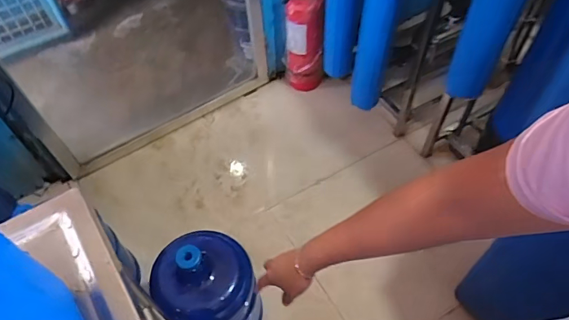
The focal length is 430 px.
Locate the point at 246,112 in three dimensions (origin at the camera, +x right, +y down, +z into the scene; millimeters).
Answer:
(-166, -194, 1817)

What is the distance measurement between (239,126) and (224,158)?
0.593 ft

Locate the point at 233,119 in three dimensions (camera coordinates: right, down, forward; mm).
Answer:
(-217, -164, 1798)

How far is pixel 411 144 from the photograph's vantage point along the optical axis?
170.2cm

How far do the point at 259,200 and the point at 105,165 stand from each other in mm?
607

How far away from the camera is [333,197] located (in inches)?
61.30

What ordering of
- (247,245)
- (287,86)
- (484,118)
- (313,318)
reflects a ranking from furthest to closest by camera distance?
1. (287,86)
2. (484,118)
3. (247,245)
4. (313,318)

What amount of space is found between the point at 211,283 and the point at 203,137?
2.735ft

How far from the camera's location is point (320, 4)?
1.56 m

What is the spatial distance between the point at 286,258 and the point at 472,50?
83.9 centimetres

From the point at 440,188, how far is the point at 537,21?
1518 mm

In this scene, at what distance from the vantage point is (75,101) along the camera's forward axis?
1661mm

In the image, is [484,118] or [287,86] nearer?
[484,118]

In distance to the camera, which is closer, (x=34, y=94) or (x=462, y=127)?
(x=462, y=127)

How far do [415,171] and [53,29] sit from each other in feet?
5.81

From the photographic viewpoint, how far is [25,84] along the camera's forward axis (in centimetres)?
207.8

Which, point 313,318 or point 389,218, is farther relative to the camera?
point 313,318

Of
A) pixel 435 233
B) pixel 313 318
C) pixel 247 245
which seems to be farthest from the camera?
pixel 247 245

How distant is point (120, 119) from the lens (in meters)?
1.77

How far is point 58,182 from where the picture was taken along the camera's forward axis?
159.1 centimetres

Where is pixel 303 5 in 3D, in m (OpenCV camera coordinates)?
(0.062, -0.533, 1.556)

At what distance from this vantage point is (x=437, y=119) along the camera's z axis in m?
1.74

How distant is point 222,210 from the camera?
1.52 meters
